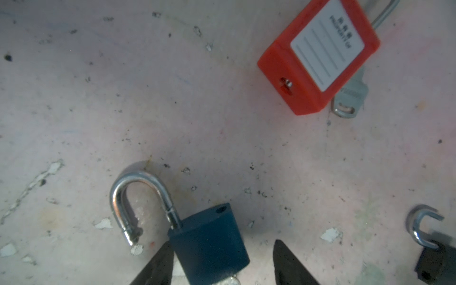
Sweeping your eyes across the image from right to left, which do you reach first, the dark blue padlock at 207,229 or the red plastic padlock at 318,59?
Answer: the red plastic padlock
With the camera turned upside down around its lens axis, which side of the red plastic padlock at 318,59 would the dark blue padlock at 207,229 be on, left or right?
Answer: right
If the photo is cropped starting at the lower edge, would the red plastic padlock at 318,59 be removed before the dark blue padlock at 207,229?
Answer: no
